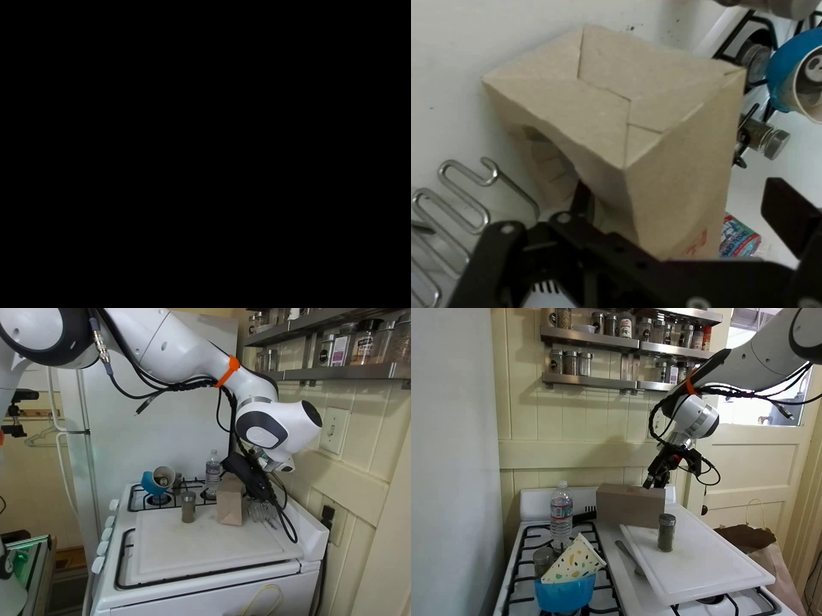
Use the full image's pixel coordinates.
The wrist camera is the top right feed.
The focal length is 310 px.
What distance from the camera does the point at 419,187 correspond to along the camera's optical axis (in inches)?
7.24

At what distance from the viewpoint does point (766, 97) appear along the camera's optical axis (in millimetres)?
476

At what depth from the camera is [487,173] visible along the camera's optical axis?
0.675 ft

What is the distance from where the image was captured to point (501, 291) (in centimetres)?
8.2

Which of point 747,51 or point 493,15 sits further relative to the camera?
point 747,51

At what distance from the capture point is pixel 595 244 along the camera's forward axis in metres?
0.093

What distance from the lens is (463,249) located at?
158mm

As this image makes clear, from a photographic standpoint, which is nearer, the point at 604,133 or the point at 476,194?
the point at 604,133

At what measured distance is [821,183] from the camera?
1.970 ft

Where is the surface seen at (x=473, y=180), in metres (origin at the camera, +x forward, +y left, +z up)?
(0.192, 0.087, -0.016)

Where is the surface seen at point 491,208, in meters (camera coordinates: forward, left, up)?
(0.222, 0.088, -0.038)

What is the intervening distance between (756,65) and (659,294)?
0.438 meters

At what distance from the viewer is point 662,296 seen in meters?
0.071

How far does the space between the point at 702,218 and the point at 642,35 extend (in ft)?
0.453

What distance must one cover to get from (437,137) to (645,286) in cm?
15.2

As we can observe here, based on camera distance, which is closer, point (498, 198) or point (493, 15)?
point (493, 15)

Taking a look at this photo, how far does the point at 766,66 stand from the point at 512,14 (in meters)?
0.379
